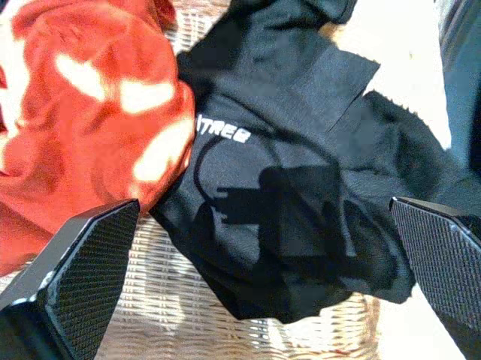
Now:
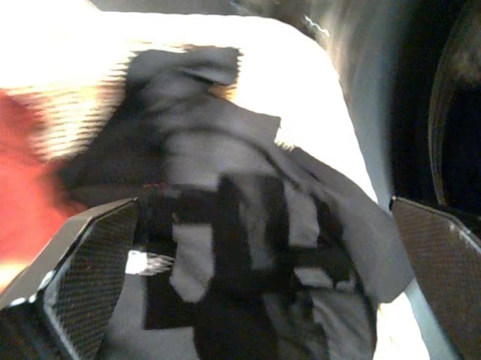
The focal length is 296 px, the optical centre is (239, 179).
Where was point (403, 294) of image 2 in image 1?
hidden
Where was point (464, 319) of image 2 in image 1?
on the gripper
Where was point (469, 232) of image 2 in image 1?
on the gripper
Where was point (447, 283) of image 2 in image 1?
on the gripper
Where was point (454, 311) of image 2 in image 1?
on the gripper
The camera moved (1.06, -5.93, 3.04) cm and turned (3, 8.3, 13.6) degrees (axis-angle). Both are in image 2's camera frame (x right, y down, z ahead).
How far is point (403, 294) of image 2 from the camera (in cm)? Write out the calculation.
In image 1: hidden, so can't triangulate
Depth ≈ 17.9 cm
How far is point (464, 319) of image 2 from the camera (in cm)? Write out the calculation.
In image 1: it moves with the camera, so can't triangulate
Depth ≈ 7.3 cm
